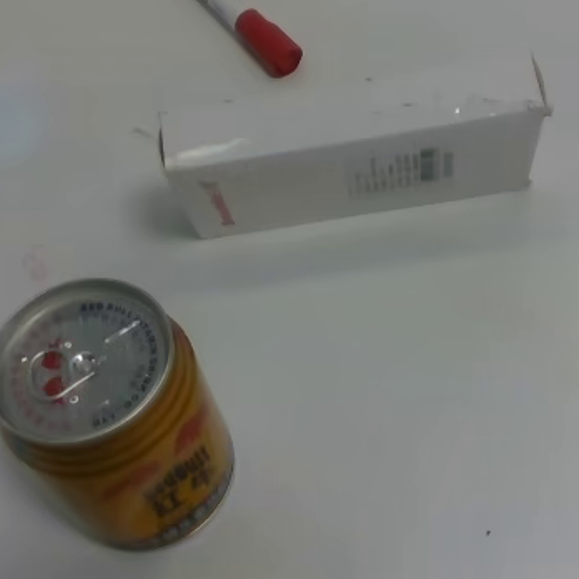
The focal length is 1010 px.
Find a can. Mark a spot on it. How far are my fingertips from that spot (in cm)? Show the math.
Where the fingertips would meet: at (392, 524), depth ≈ 12.0 cm
Can: at (110, 413), depth ≈ 31.0 cm
Forward = object depth − fingertip depth = 31.0 − 12.0 = 19.0 cm
Right of the fingertips ≈ -8.2 cm
Down from the fingertips ≈ 1.3 cm
Straight-line distance = √(forward² + right² + down²) = √(19.0² + (-8.2)² + 1.3²) = 20.7 cm
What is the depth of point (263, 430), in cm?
40.6
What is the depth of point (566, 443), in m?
0.397
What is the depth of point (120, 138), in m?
0.501
